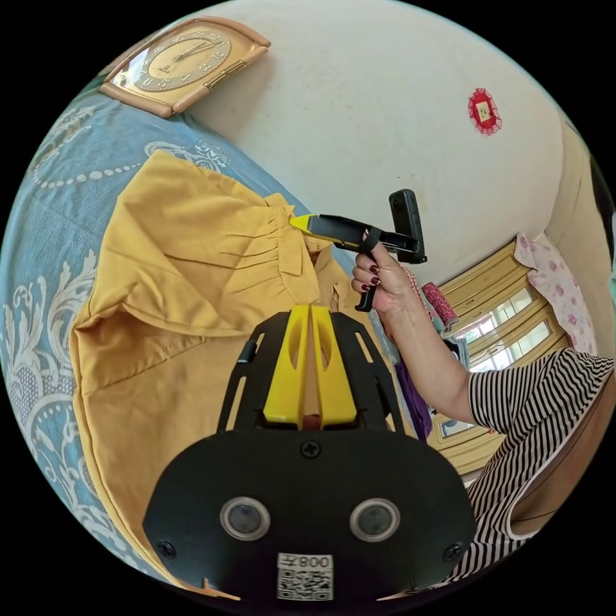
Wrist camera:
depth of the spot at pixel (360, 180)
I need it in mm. Close to 960 mm.
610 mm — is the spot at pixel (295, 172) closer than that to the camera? Nope
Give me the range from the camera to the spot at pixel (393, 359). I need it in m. Somewhere near 1.107 m.
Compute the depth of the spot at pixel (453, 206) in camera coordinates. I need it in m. Around 1.191 m.
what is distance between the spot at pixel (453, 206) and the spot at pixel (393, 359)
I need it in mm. Approximately 1533 mm.
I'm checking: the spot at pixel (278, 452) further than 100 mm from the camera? Nope
